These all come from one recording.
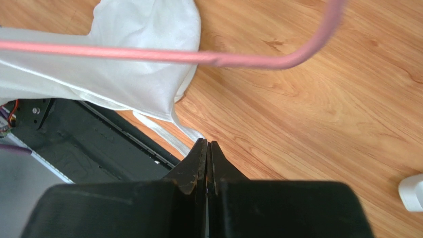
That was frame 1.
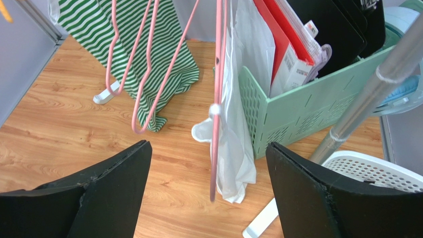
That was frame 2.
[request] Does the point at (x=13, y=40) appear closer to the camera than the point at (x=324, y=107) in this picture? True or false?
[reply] False
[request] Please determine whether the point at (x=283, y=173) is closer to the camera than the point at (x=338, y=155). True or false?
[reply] True
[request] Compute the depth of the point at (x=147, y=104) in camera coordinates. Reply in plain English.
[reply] I'd estimate 56.1 centimetres.
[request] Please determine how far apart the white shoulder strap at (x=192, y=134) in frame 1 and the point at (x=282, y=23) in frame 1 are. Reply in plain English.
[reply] Close to 18.2 centimetres.
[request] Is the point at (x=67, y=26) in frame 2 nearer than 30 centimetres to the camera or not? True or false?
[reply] False
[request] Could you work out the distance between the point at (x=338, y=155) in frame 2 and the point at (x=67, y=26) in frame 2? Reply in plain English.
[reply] They're about 57.2 centimetres apart.
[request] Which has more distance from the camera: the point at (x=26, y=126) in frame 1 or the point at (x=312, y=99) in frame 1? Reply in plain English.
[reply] The point at (x=26, y=126) in frame 1 is further away.
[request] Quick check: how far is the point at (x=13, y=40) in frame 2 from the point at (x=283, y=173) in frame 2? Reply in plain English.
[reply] I get 105.4 centimetres.
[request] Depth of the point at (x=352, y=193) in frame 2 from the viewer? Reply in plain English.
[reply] 6.0 centimetres from the camera.
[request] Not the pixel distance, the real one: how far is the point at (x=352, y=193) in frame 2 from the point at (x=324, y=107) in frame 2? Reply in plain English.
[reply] About 41.3 centimetres apart.
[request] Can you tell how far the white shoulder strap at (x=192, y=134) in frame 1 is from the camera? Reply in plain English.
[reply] Maybe 29.8 centimetres.
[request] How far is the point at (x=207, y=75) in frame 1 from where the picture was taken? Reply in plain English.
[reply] Maybe 30.1 centimetres.
